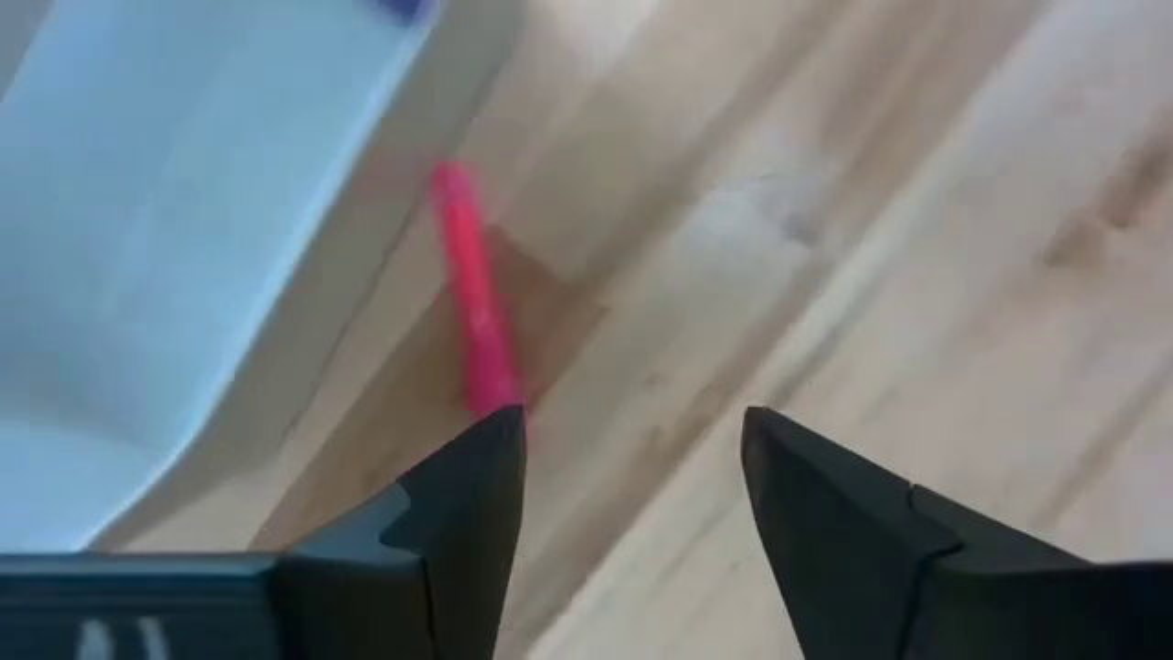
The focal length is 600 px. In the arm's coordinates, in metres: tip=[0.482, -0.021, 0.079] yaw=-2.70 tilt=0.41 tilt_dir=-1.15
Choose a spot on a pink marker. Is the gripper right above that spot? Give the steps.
Pink marker: at (473, 305)
Where the gripper would land: (625, 414)
Error right in the picture ≈ -0.044 m
Error up in the picture ≈ 0.032 m
Picture right, in the arm's axes = (cos(yaw), sin(yaw)) = (cos(-2.70), sin(-2.70)) = (-0.904, -0.427)
Picture up, in the arm's axes = (-sin(yaw), cos(yaw)) = (0.427, -0.904)
Move = error right × picture right + error up × picture up = -0.044 × (-0.904, -0.427) + 0.032 × (0.427, -0.904) = (0.053, -0.010) m
Target = tip + move = (0.482, -0.021) + (0.053, -0.010) = (0.535, -0.031) m
Distance to move = √(0.053² + (-0.010)²) = 0.054 m
Lined up (within 0.02 m)? 0.054 ≥ 0.02, so no
